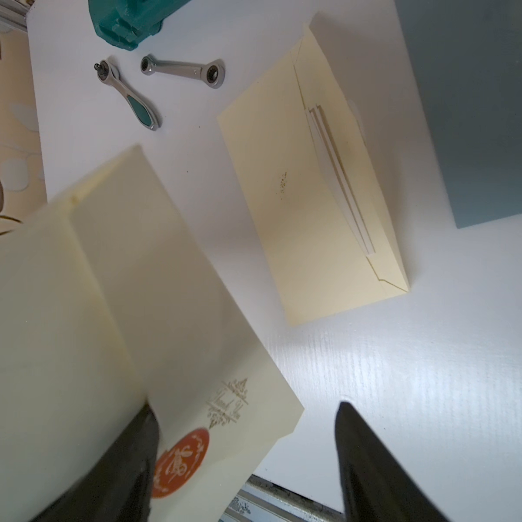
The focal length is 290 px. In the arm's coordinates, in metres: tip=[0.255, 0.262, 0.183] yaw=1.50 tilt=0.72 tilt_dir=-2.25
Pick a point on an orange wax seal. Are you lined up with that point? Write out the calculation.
Orange wax seal: pixel (181, 460)
Going straight down, the gripper lands at: (371, 308)
Offset right in the picture ≈ -0.022 m
Offset up in the picture ≈ -0.017 m
Picture right, in the arm's axes = (cos(yaw), sin(yaw)) = (cos(1.50), sin(1.50)) = (0.071, 0.997)
Picture up, in the arm's axes = (-sin(yaw), cos(yaw)) = (-0.997, 0.071)
Move = offset right × picture right + offset up × picture up = -0.022 × (0.071, 0.997) + (-0.017) × (-0.997, 0.071) = (0.015, -0.023) m
New position = tip + move = (0.255, 0.262) + (0.015, -0.023) = (0.270, 0.239) m
Distance to move = √(0.015² + (-0.023)²) = 0.027 m
Lined up (within 0.02 m)? 0.027 ≥ 0.02, so no
